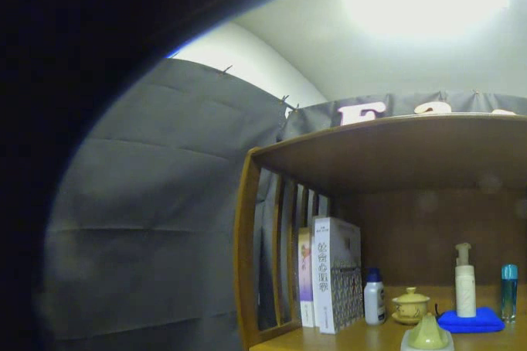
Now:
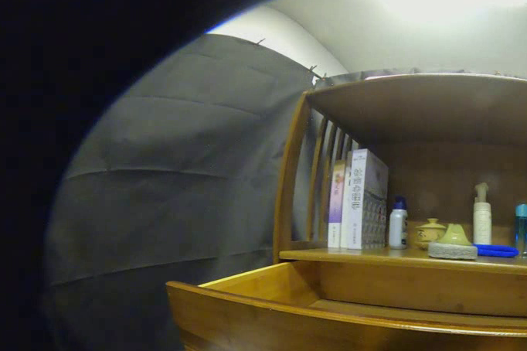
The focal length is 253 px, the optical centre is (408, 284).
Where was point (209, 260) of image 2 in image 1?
[193, 321]
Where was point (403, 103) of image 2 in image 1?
[366, 156]
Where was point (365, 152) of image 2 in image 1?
[328, 221]
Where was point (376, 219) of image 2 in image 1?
[350, 293]
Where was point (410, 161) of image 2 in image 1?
[384, 216]
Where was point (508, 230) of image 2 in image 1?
[495, 290]
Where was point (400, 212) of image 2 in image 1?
[375, 286]
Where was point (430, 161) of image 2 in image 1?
[405, 215]
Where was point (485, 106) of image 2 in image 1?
[463, 152]
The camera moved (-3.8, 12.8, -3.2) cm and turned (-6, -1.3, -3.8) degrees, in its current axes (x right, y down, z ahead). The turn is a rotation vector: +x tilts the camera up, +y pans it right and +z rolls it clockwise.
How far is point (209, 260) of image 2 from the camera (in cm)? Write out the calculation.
In image 1: (193, 321)
Lens distortion: too large to triangulate
Estimated depth: about 70.2 cm
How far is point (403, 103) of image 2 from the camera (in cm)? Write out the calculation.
In image 1: (366, 156)
Lens distortion: too large to triangulate
Estimated depth: about 40.2 cm
